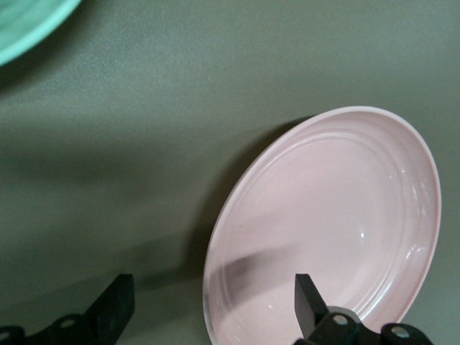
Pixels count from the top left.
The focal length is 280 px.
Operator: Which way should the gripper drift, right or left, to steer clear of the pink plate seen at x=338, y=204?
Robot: left
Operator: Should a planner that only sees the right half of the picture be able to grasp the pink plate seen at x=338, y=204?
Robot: yes
